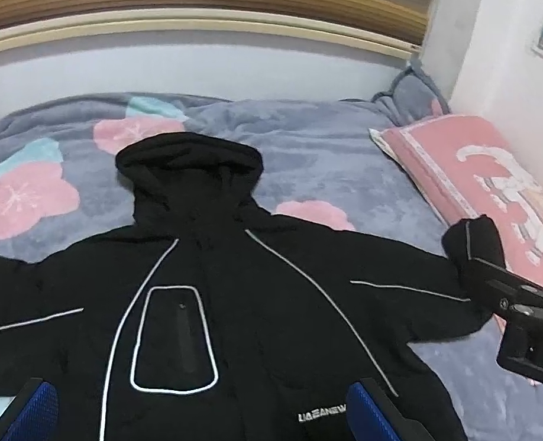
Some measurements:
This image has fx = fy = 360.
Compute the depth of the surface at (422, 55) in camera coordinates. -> 101.6cm.
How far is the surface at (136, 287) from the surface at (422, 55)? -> 107.5cm.
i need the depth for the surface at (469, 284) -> 15.1cm.
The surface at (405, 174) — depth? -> 90.0cm.
